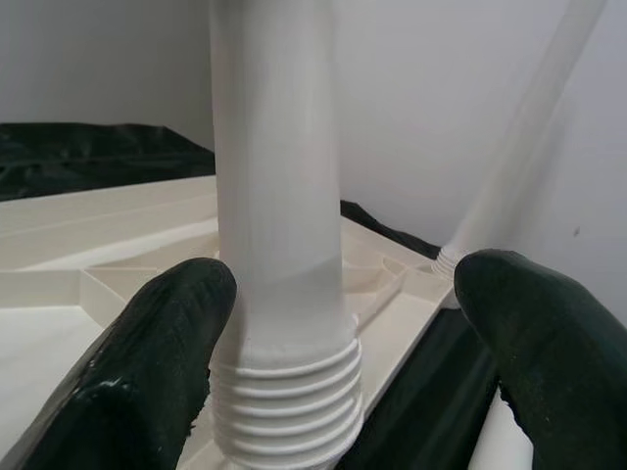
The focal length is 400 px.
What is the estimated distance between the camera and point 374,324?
0.374 metres

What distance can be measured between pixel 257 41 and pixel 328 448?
110 millimetres

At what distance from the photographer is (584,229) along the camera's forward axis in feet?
1.620

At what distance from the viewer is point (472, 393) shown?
1.052ft

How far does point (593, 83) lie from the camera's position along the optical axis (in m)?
0.442

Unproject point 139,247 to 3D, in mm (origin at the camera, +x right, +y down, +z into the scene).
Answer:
(-165, 16, 372)

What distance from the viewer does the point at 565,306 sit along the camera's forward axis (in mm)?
67

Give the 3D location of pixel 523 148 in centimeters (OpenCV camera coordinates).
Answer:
(22.8, -8.9, 42.8)

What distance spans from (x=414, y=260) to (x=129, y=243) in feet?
1.023

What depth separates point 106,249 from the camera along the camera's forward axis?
357mm

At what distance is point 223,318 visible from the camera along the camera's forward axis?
9.0cm

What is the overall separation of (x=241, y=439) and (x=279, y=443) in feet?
0.036

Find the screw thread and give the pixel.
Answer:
[287,393]

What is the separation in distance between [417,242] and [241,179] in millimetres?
500

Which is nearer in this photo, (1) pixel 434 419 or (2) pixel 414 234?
(1) pixel 434 419

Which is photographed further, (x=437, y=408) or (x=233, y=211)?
(x=437, y=408)

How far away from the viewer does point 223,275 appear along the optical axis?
0.094 metres
